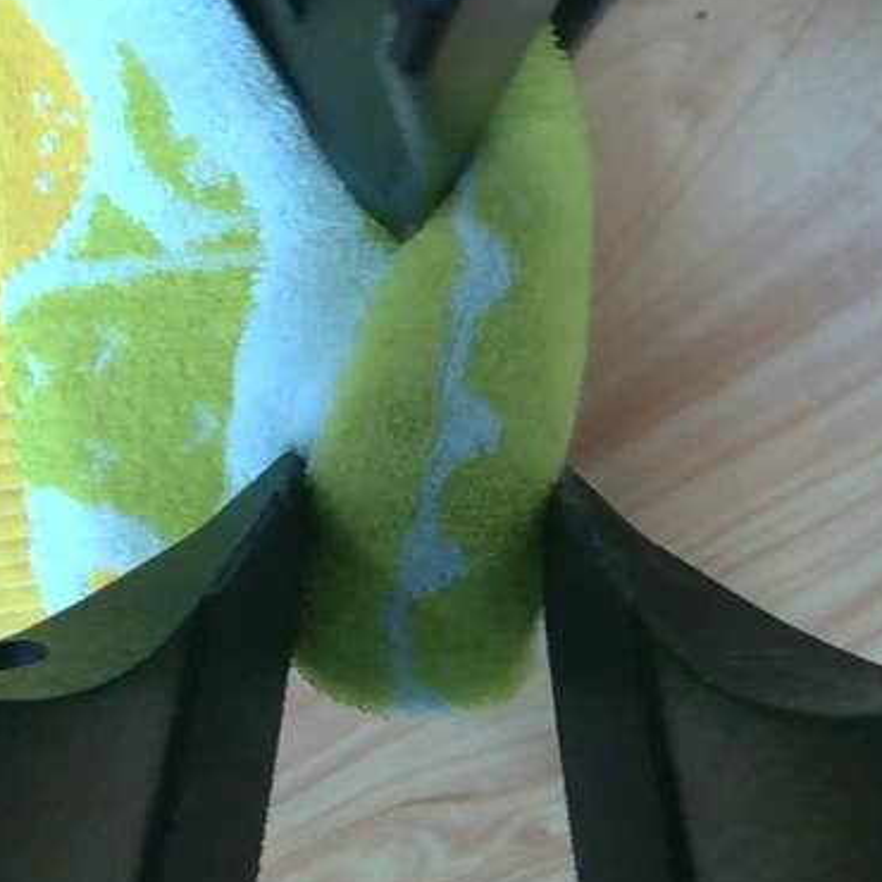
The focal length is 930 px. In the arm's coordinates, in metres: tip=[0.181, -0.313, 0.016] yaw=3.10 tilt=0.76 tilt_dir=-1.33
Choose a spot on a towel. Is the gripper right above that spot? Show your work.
Towel: pixel (151, 301)
Where the gripper would land: (421, 497)
Offset right in the picture ≈ -0.042 m
Offset up in the picture ≈ 0.030 m
Picture right, in the arm's axes = (cos(yaw), sin(yaw)) = (cos(3.10), sin(3.10)) = (-0.999, 0.042)
Picture up, in the arm's axes = (-sin(yaw), cos(yaw)) = (-0.042, -0.999)
Move = offset right × picture right + offset up × picture up = -0.042 × (-0.999, 0.042) + 0.030 × (-0.042, -0.999) = (0.041, -0.032) m
New position = tip + move = (0.181, -0.313) + (0.041, -0.032) = (0.222, -0.345) m
Length of the move = √(0.041² + (-0.032)²) = 0.052 m
Lined up (within 0.02 m)? 0.052 ≥ 0.02, so no
